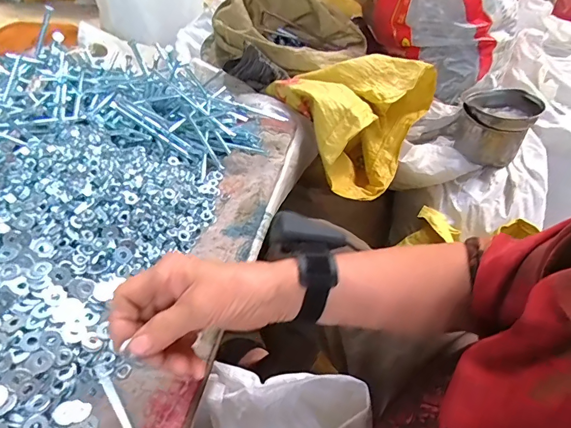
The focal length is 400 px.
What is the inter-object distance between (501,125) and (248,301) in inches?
25.49

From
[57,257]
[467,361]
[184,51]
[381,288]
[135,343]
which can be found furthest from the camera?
[184,51]

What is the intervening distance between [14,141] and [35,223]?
4.55 inches

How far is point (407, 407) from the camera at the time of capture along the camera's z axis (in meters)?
0.355

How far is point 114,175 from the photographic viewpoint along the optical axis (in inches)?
19.73

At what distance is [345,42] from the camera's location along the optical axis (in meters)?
0.838

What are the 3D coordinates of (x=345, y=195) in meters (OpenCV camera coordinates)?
(0.103, -0.032, 0.684)

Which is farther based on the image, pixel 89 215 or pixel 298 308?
pixel 89 215

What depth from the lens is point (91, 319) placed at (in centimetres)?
41.7

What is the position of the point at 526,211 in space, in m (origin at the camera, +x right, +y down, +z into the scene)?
(0.472, -0.005, 0.755)

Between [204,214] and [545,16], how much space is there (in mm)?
1278

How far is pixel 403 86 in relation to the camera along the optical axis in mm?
683

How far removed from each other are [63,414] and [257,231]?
0.261m

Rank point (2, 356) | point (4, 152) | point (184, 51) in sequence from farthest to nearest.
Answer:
point (184, 51) > point (4, 152) > point (2, 356)

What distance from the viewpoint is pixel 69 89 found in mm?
586

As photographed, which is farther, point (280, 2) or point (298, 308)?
point (280, 2)

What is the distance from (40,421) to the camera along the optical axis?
1.197 feet

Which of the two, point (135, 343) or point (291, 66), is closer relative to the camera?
point (135, 343)

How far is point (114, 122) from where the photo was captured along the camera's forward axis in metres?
0.572

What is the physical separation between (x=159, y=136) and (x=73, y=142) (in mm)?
112

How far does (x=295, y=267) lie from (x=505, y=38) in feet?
2.683

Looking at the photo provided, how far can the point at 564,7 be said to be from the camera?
2.080 m

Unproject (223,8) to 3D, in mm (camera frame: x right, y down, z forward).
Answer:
(-122, -410, 815)
